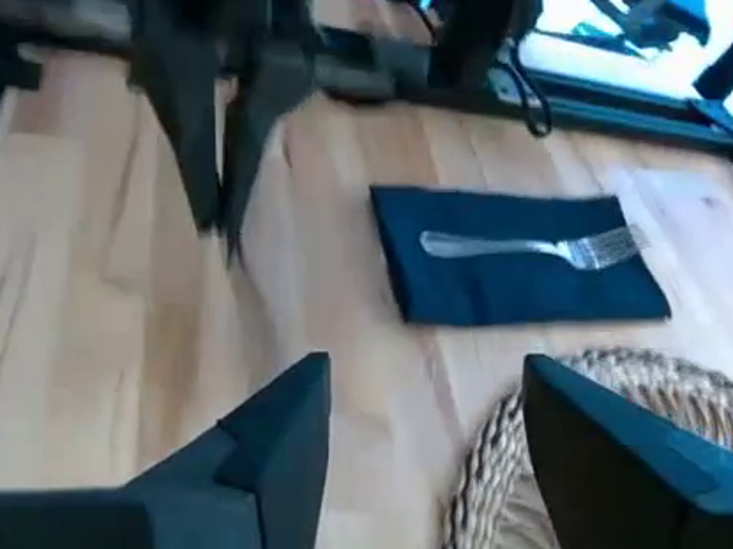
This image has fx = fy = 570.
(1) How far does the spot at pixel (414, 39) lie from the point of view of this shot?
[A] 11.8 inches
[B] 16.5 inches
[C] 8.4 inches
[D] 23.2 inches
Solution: D
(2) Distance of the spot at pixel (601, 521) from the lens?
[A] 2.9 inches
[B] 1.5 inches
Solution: A
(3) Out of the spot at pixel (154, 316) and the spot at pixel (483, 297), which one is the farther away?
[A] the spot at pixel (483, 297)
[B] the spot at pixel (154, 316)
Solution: A
